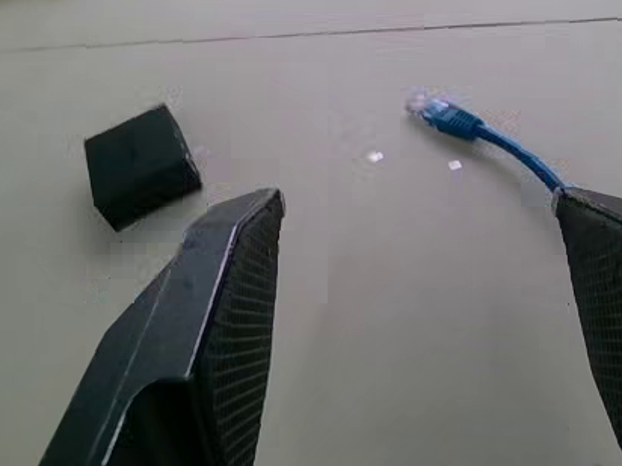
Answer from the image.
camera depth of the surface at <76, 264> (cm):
24.3
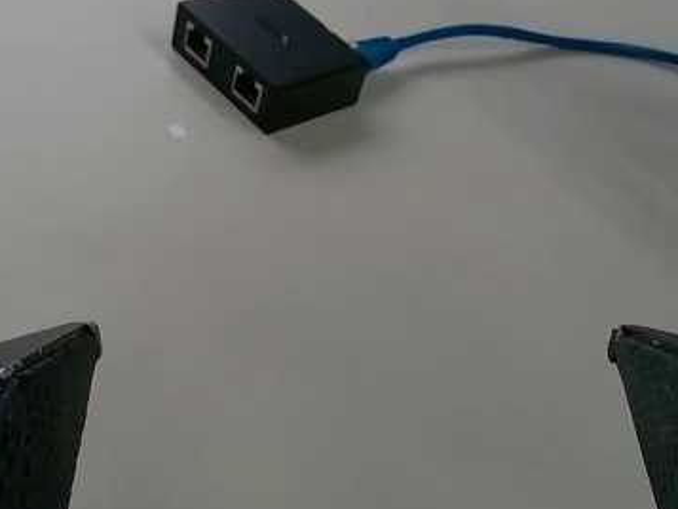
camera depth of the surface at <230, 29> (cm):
23.0
